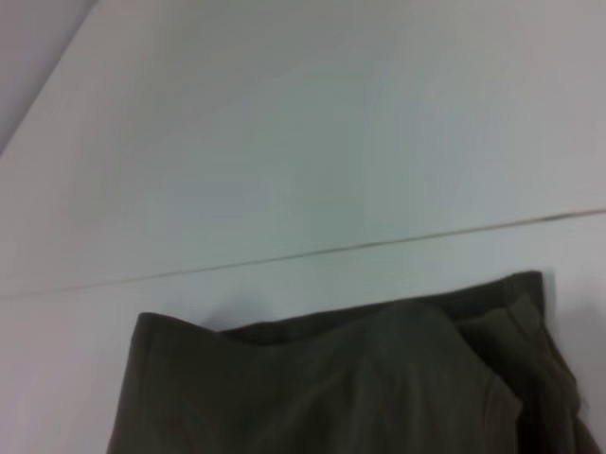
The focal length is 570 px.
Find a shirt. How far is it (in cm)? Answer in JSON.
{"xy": [332, 387], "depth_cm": 27.2}
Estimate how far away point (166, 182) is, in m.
0.526
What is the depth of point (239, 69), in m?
0.586
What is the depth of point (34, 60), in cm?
86.9
